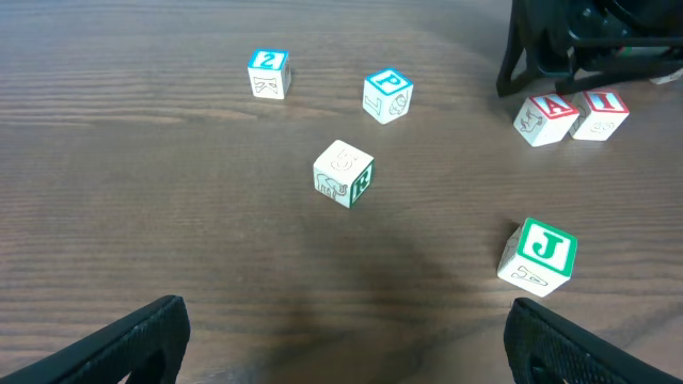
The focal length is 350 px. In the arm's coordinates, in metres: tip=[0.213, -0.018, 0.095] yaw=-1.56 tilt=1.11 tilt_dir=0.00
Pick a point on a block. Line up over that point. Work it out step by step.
Block: at (345, 165)
Spot straight below the gripper: (336, 381)
Gap right in the image ≈ 0.002 m
Gap up in the image ≈ 0.121 m
Image right, in the arm's axes = (cos(yaw), sin(yaw)) = (cos(-1.56), sin(-1.56)) = (0.011, -1.000)
Image up, in the arm's axes = (-sin(yaw), cos(yaw)) = (1.000, 0.011)
Move = gap right × image right + gap up × image up = 0.002 × (0.011, -1.000) + 0.121 × (1.000, 0.011) = (0.121, -0.001) m
Goal = tip + move = (0.213, -0.018) + (0.121, -0.001) = (0.334, -0.019) m
Distance to move = √(0.121² + (-0.001)²) = 0.121 m
Lined up before the move (within 0.02 m)? 0.121 ≥ 0.02, so no
